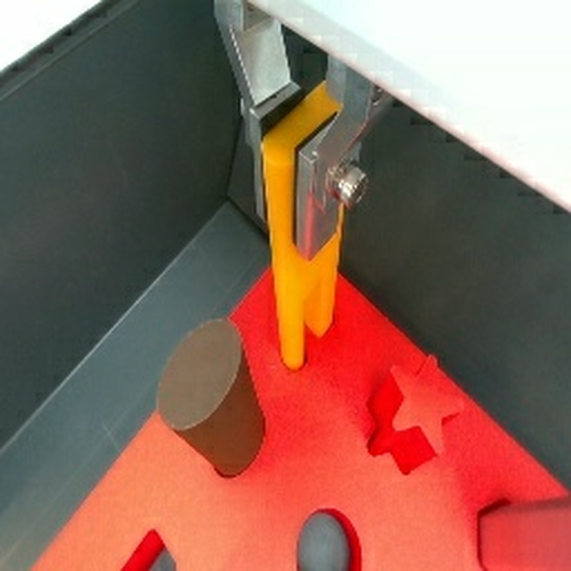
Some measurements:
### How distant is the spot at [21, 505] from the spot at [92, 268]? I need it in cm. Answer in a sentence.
Measured point to point, the spot at [92, 268] and the spot at [21, 505] are 13.5cm apart.

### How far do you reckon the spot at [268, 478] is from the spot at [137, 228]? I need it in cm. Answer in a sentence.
The spot at [268, 478] and the spot at [137, 228] sit about 17.7cm from each other.

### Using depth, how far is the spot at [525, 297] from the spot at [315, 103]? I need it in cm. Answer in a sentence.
Taking depth into account, the spot at [525, 297] and the spot at [315, 103] are 17.0cm apart.

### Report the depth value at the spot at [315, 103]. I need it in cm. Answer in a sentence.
In this image, the depth of the spot at [315, 103] is roughly 13.4cm.

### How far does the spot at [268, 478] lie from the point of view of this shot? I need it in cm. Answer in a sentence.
In this image, the depth of the spot at [268, 478] is roughly 20.1cm.

